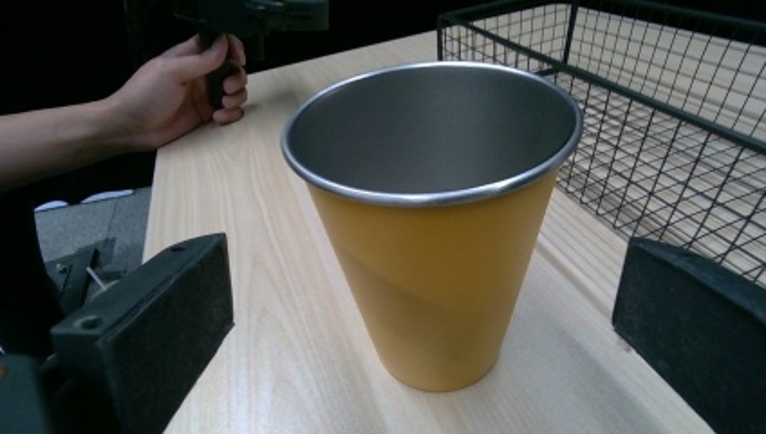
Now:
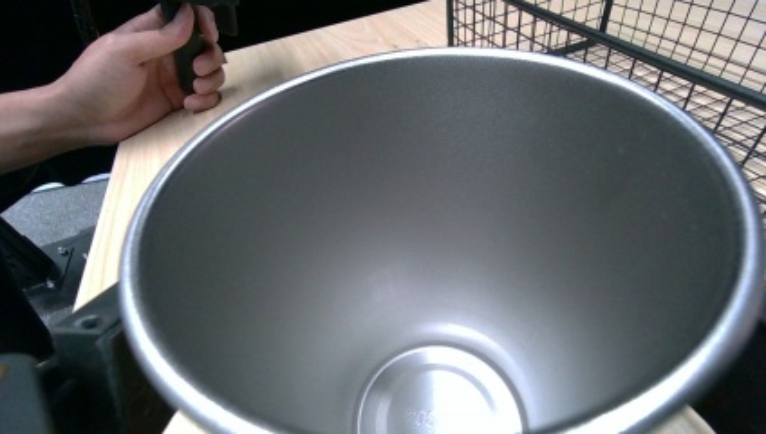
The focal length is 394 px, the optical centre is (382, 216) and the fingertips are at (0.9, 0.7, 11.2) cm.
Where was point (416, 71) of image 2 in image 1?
[421, 71]
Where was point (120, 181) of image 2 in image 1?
[163, 178]
